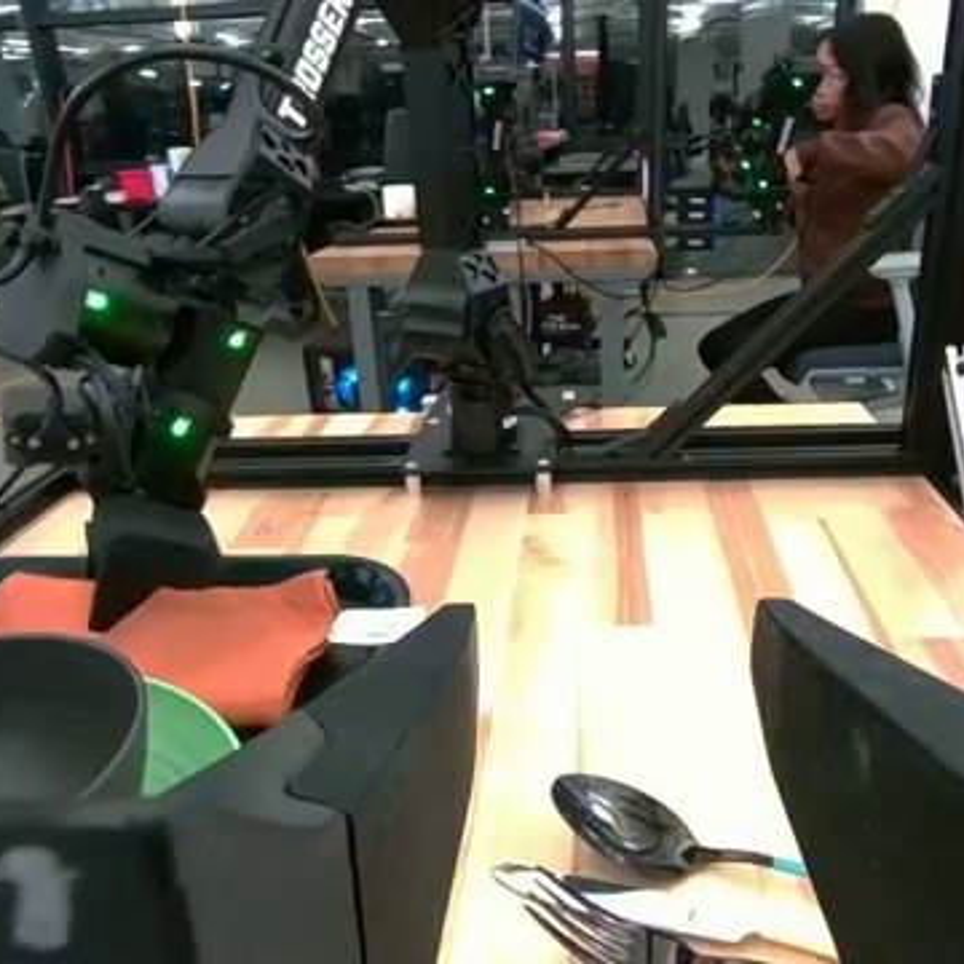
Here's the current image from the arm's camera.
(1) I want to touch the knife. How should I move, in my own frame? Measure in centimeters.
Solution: 5.0 centimetres right, 21.2 centimetres down, 15.8 centimetres forward
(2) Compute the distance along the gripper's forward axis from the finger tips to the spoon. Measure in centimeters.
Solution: 19.1 centimetres
